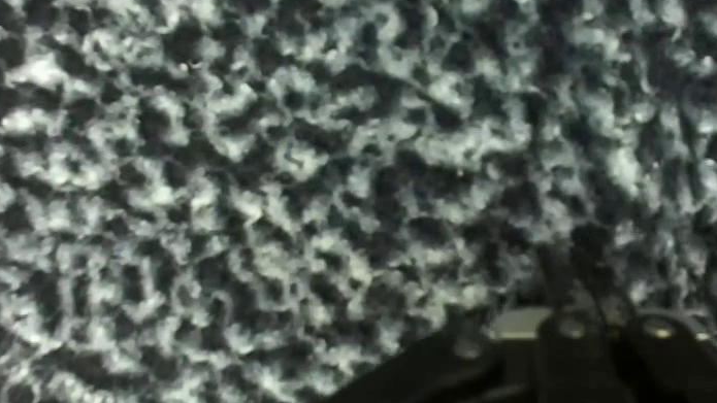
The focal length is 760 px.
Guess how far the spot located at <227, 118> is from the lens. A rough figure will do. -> 18 centimeters
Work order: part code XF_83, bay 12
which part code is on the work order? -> XF_83
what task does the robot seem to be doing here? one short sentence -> No clear task is visible; the gripper is just over a mottled surface.
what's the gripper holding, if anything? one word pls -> Nothing
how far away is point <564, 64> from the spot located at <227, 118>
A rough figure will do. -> 8 centimeters
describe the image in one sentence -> A blurry close view of a mottled black and pale grey textured surface, with part of a dark gripper at the lower right.
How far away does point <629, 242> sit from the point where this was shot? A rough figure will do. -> 16 centimeters
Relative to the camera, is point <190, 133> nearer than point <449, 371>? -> Nope
